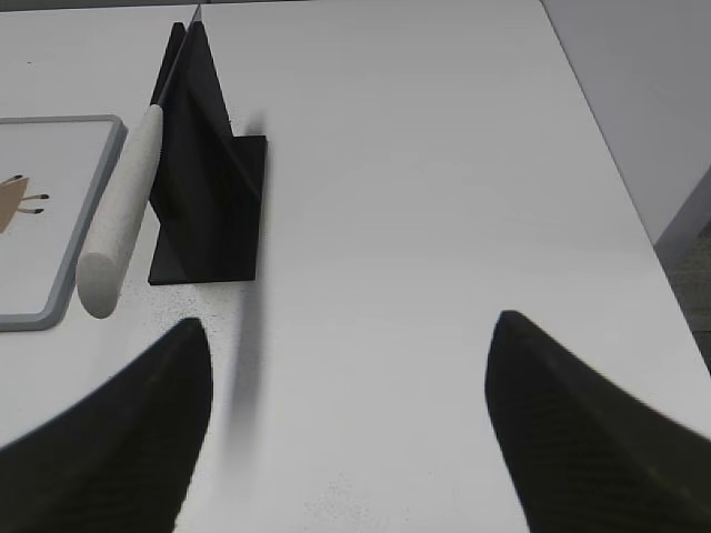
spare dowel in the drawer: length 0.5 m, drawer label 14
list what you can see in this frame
A black stand with a pale rounded cylinder by it, a grey-rimmed white board or tray, a white tabletop and two dark gripper fingers.

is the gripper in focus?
no, the dark fingers are blurry

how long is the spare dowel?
0.5 m

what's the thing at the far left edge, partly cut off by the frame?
It's a white board or tray with a grey rim and rounded corners, with a small tan shape on it.

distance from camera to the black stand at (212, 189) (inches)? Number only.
16.1

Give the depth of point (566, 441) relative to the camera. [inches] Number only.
3.3

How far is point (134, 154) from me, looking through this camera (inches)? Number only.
11.4

